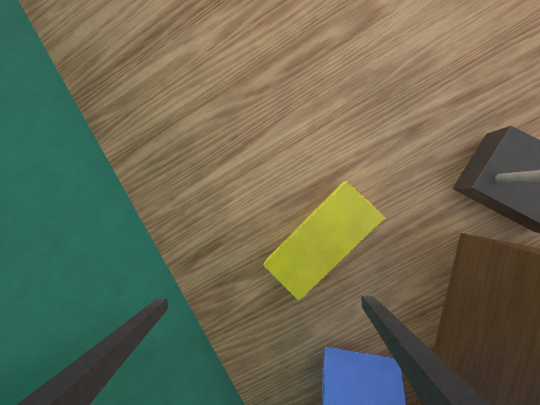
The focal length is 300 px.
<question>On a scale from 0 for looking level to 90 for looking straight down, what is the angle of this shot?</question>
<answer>82°</answer>
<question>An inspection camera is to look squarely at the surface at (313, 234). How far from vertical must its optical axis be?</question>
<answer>0°</answer>
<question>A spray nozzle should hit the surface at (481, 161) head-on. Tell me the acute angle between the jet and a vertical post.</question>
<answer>90°</answer>
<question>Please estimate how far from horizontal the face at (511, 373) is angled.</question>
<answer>90°</answer>
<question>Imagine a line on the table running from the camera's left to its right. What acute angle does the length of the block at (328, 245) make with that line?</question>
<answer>46°</answer>
